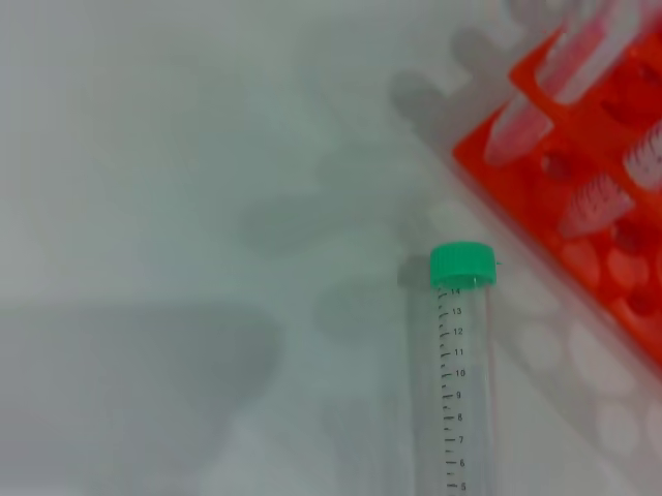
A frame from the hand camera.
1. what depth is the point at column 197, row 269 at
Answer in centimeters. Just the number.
20.5
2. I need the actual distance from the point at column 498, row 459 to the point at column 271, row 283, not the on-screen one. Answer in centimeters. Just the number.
9.2
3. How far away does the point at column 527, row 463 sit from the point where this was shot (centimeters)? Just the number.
20.5
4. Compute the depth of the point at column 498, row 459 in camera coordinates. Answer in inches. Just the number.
8.0
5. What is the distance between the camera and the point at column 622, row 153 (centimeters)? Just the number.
18.8
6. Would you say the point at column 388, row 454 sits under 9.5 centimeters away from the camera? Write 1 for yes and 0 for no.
0
